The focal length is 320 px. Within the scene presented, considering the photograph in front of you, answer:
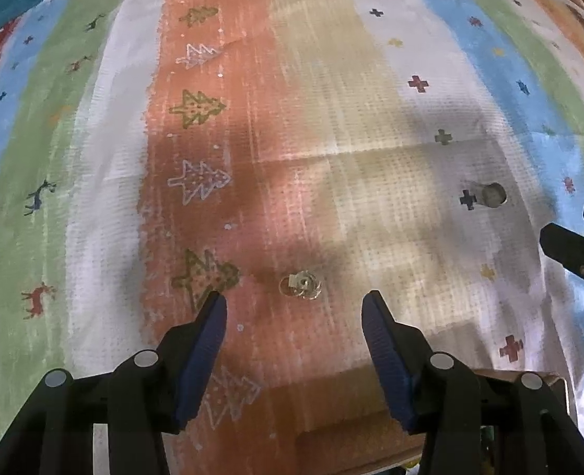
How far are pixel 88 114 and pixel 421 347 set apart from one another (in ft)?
0.97

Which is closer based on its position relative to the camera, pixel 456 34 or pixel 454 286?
pixel 454 286

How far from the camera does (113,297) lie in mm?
180

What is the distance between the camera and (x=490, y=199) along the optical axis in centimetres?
21.4

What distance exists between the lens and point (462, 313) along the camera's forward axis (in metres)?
0.19

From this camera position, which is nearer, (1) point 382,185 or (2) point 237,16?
(1) point 382,185

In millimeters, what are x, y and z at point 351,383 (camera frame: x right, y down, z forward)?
(34, 86, 173)

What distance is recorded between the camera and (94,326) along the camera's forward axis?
0.569ft

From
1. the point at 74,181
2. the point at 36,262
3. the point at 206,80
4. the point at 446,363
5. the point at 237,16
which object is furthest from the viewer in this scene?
the point at 237,16

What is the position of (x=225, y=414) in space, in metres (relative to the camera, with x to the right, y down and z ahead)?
(-0.037, 0.100, 0.159)

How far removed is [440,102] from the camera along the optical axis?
24.1cm

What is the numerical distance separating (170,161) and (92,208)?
6.8cm

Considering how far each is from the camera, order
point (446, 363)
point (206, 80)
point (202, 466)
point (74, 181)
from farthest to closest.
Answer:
1. point (206, 80)
2. point (74, 181)
3. point (202, 466)
4. point (446, 363)

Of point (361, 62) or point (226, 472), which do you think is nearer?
point (226, 472)

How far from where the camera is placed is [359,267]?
19.7 centimetres

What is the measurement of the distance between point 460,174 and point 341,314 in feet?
0.46

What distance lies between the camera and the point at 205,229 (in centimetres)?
19.8

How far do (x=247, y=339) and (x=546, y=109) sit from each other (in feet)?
1.22

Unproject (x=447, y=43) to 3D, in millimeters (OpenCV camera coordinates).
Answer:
(169, -206, 270)

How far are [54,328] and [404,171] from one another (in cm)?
27.5

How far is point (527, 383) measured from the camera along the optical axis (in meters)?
0.06

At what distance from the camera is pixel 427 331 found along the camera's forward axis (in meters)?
0.18

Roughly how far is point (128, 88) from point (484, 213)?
312 mm
